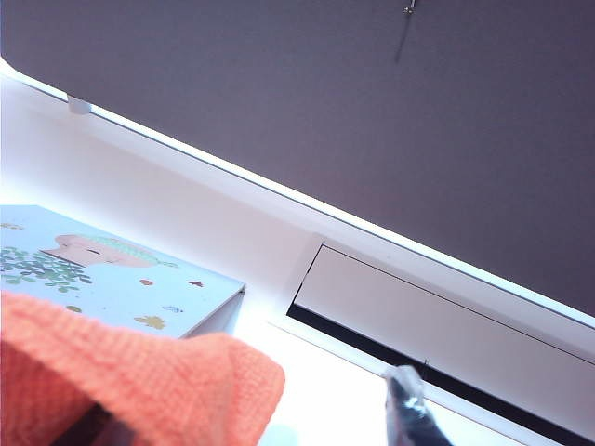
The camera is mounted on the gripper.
### gripper-frame offset to the orange fabric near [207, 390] (centimeters)? Digits only. Count right and down and forward as positive.
[-1.4, 0.6, 0.3]

